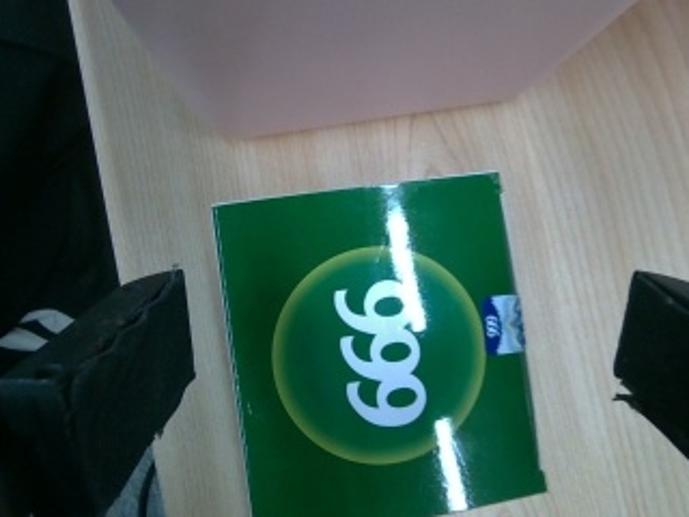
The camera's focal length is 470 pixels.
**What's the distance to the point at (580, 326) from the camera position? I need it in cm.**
20 centimetres

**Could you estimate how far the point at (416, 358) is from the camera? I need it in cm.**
12 centimetres

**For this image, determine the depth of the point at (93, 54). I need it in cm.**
19 centimetres

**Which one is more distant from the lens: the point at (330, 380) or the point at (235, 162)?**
the point at (235, 162)

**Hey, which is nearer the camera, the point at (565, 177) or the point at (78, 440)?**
the point at (78, 440)

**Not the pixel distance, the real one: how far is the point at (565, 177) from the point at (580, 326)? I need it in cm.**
7 centimetres

